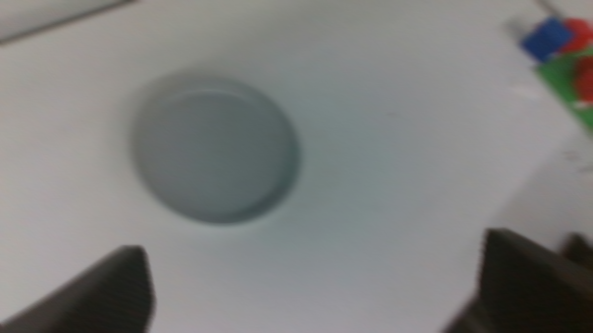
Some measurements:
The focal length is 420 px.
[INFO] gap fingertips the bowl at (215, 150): 38 cm
